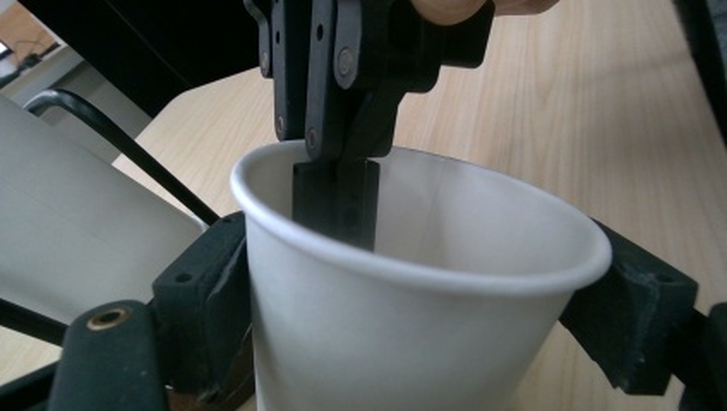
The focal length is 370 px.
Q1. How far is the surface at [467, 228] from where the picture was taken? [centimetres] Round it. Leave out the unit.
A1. 10

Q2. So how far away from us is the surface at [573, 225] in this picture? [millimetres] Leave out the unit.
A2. 80

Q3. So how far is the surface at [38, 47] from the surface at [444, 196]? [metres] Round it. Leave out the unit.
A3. 2.01

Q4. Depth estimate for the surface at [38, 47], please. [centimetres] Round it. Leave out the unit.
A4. 148

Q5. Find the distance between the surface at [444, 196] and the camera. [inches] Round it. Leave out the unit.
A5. 4

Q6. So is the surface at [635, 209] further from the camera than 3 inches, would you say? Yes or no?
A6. Yes

